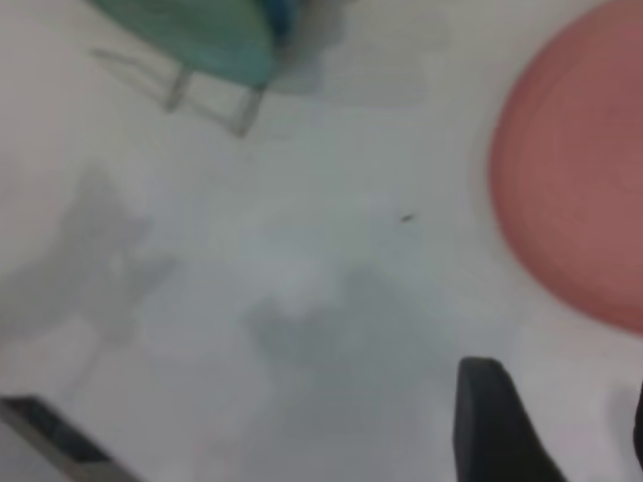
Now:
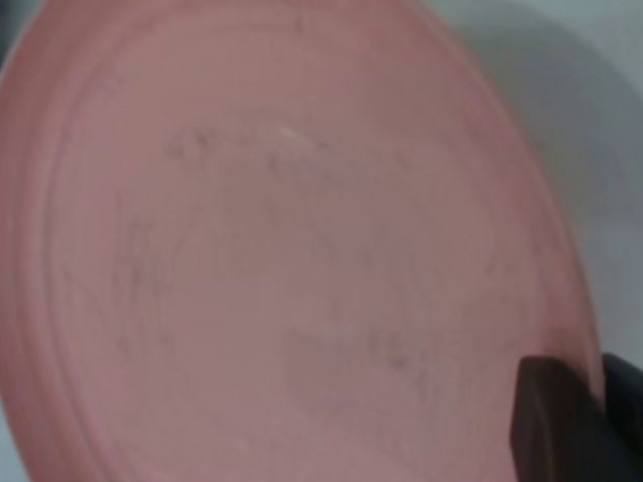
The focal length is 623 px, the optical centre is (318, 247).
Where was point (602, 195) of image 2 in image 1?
out of view
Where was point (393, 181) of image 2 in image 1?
out of view
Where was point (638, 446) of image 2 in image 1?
on the gripper
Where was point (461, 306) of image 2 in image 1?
out of view
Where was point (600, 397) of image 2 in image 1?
on the gripper
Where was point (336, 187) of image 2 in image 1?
out of view
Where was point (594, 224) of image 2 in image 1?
out of view
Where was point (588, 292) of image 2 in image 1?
out of view
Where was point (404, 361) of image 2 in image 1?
out of view
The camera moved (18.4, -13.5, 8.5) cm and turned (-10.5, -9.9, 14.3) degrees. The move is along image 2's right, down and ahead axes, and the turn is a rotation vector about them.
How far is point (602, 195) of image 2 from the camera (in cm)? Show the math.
Same point in image 1: out of view, so can't triangulate
Depth by eye ~ 16.5 cm
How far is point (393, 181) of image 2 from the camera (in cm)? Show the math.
Same point in image 1: out of view, so can't triangulate
Depth by eye ~ 14.6 cm
